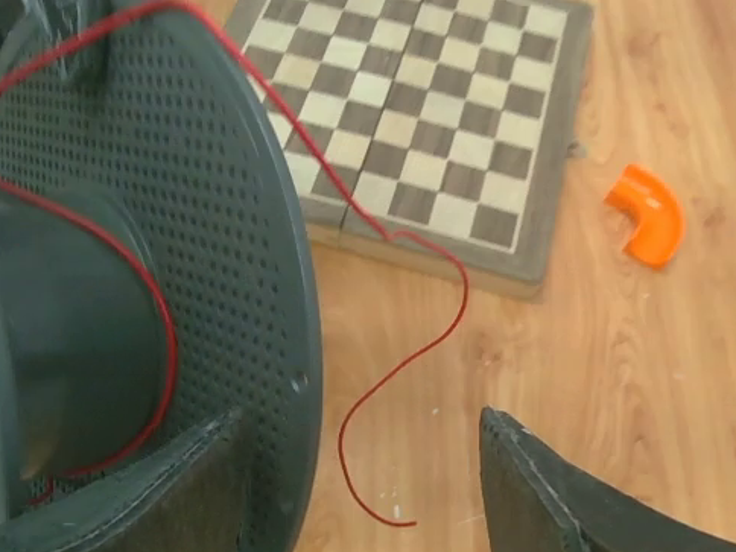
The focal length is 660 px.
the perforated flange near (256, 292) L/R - left
